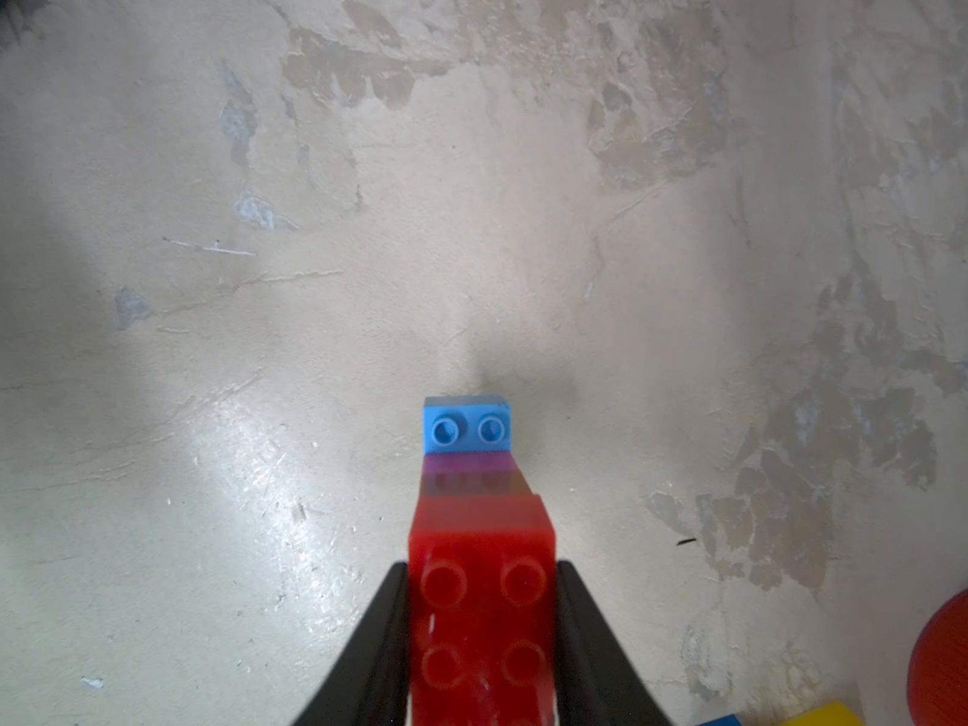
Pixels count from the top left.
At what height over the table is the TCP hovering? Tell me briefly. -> The tips are 113 millimeters up.
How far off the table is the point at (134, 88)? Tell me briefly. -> Its height is 0 millimeters.
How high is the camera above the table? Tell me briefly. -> It's 204 millimeters up.
